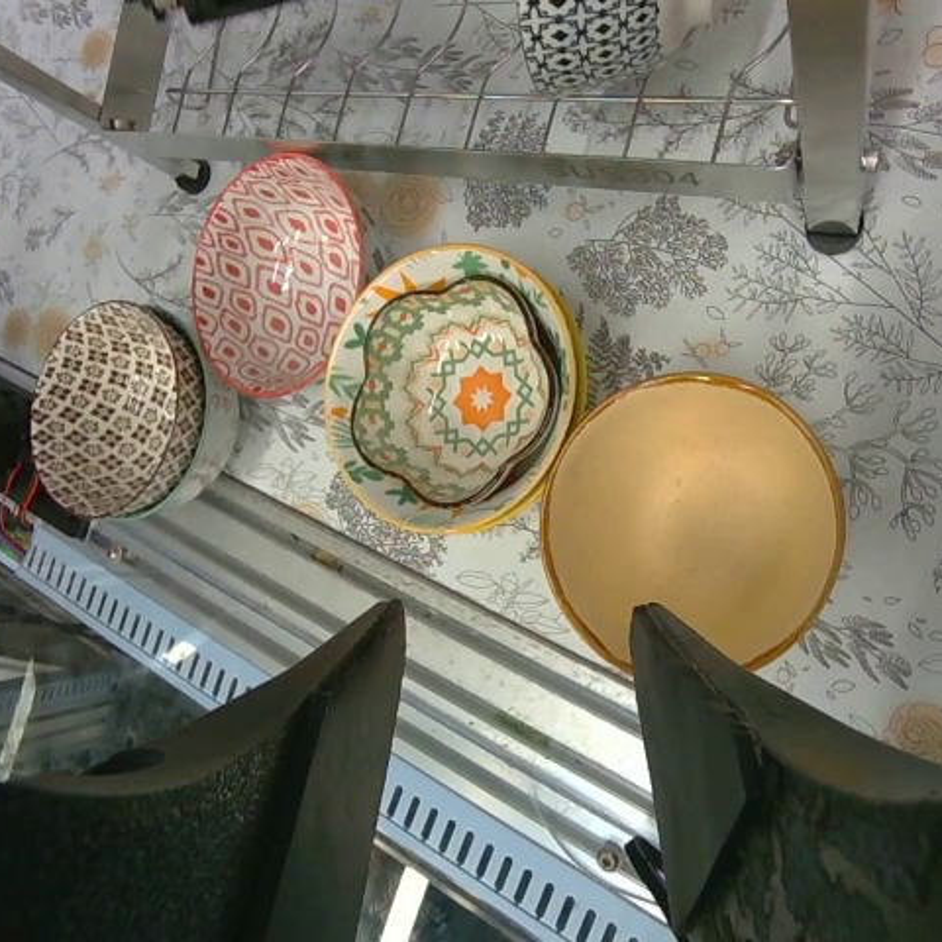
Is 50cm more than the distance from the fingertips to the chequered bowl seen at (x=118, y=409)?
A. Yes
B. No

A

How big is the sideways gap from the hand to the flowered bowl seen at (x=456, y=403), and which way?
A. right 2.8cm
B. left 2.8cm

B

The flowered bowl seen at (x=456, y=403) is how far from the camera?
A. 36.2cm
B. 21.6cm

A

Straight-line distance, gripper fingertips to the red bowl seen at (x=275, y=246)?
A. 31.5cm
B. 58.1cm

A

